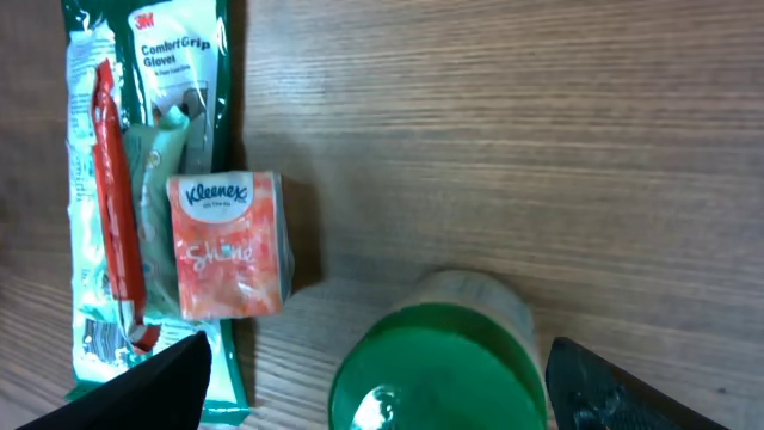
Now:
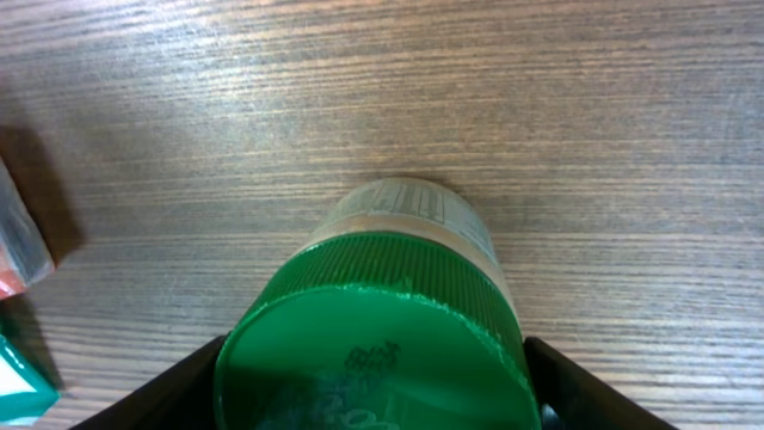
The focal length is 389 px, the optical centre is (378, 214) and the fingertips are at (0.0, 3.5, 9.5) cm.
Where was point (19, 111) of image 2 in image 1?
[310, 172]
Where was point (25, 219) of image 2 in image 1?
[288, 254]
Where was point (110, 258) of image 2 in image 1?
[340, 297]
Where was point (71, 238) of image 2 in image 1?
[313, 275]
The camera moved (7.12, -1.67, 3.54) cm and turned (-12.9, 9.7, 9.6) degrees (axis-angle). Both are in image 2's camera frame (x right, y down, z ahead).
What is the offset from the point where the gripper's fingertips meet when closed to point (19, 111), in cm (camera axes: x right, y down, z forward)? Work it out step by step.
Same point in image 1: (310, 172)
Lens distortion: small
With the camera's turn undone = (310, 172) rotated by (12.9, -9.7, -9.6) degrees = (219, 95)
Parallax in x = 219 - 19 = 200 px
Pixels from centre = 219 - 378 = -159 px
Depth = (focal length * move right - pixels from centre * move ahead) / parallax = (389 * 7.12 - (-159) * 3.54) / 200 = (2769.68 - (-562.86)) / 200 = 3332.54 / 200 = 16.7 cm
Right of the camera: about -15.6 cm
Down from the camera: about -4.4 cm
Offset = (right, down, depth) - fingertips = (-15.6, -4.4, 16.7) - (0.0, 3.5, 9.5) = (-15.6, -7.9, 7.2) cm
Between the fingers? no
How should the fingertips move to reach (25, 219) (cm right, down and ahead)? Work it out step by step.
Same point in image 1: (288, 254)
Lens distortion: small
With the camera's turn undone = (288, 254) rotated by (12.9, -9.7, -9.6) degrees = (216, 187)
Parallax in x = 216 - 25 = 191 px
Pixels from centre = 216 - 378 = -162 px
Depth = (focal length * move right - pixels from centre * move ahead) / parallax = (389 * 7.12 - (-162) * 3.54) / 191 = (2769.68 - (-573.48)) / 191 = 3343.16 / 191 = 17.5 cm
Right of the camera: about -16.1 cm
Down from the camera: about 0.2 cm
Offset = (right, down, depth) - fingertips = (-16.1, 0.2, 17.5) - (0.0, 3.5, 9.5) = (-16.1, -3.3, 8.0) cm
Between the fingers? no
